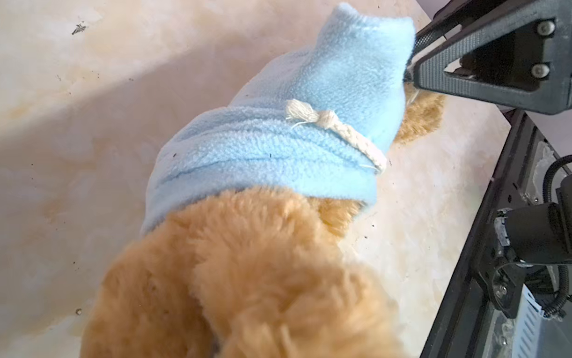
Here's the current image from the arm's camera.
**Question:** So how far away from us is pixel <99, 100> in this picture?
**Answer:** ~23.3 centimeters.

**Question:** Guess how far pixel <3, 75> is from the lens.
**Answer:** ~20.0 centimeters.

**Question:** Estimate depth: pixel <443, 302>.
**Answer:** ~38.1 centimeters.

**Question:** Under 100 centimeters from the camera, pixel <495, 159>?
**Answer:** Yep.

